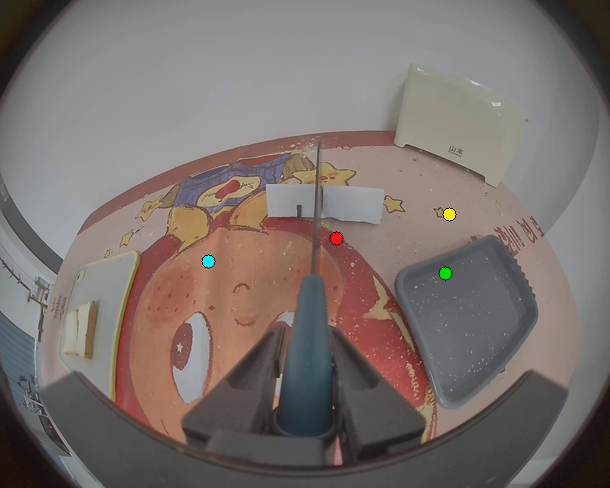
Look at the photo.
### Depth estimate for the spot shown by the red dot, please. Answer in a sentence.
From the lens, the spot shown by the red dot is about 15.0cm away.

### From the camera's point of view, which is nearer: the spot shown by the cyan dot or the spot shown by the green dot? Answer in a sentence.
Comparing the spot shown by the cyan dot with the spot shown by the green dot, the nearer to the camera is the spot shown by the green dot.

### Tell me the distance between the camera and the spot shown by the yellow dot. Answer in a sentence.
From the viewpoint of this photo, the spot shown by the yellow dot is 15.8cm away.

